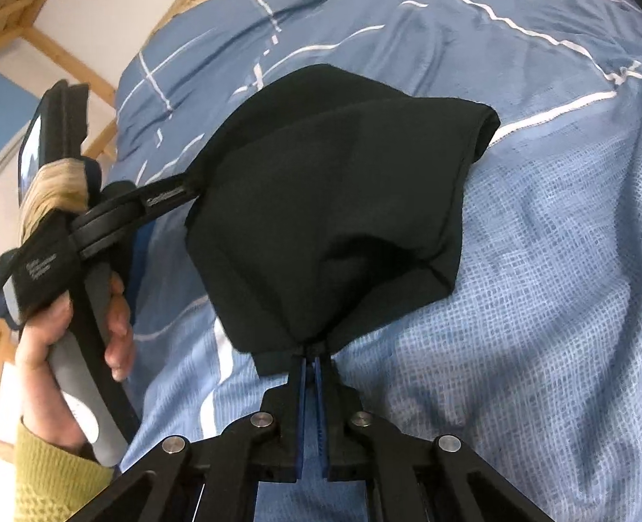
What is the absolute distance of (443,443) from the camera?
60mm

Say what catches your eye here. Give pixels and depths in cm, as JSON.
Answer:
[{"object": "blue duvet", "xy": [538, 290], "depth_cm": 8.1}]

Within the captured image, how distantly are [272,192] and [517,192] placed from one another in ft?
0.364

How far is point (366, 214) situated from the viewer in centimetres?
10.5

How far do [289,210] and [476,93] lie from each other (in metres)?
0.153

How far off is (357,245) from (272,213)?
0.042 m

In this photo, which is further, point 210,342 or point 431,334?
point 210,342

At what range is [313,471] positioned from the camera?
0.281 feet

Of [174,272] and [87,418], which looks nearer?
[87,418]

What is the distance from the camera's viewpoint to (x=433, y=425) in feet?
0.254

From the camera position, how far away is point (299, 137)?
0.430 ft

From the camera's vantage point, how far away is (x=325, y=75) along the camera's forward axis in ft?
0.637

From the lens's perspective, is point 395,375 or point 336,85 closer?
point 395,375

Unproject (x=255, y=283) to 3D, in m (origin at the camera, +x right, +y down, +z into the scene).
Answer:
(-0.029, 0.010, 0.127)

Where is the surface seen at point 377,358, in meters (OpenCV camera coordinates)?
(0.021, 0.035, 0.100)

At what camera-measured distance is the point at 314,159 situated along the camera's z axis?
124 mm

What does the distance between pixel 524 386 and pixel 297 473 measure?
7.3 centimetres

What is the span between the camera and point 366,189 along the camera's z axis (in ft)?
0.362
